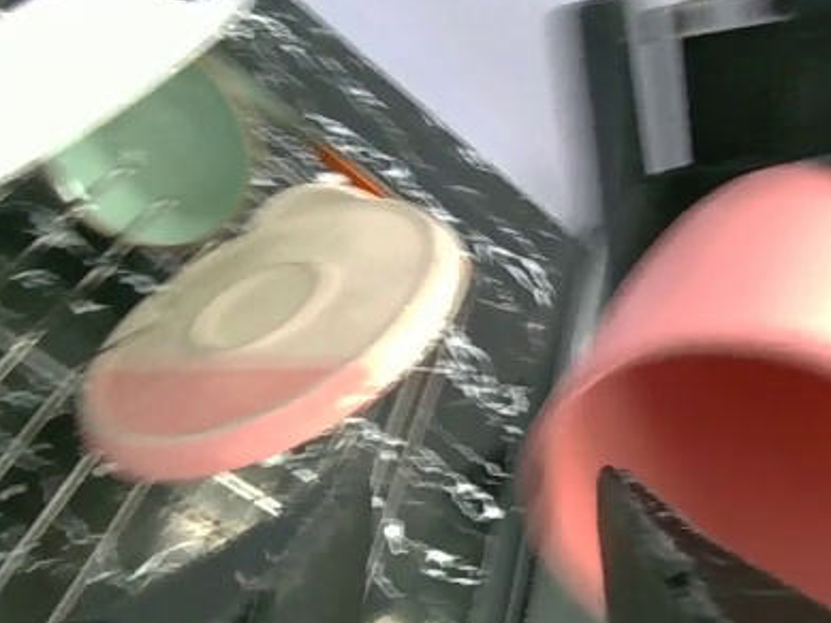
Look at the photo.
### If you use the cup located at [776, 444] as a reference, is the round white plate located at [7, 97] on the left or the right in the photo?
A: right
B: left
B

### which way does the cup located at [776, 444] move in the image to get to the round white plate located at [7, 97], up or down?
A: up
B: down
A

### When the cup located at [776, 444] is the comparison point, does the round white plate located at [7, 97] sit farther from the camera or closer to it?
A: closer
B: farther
B

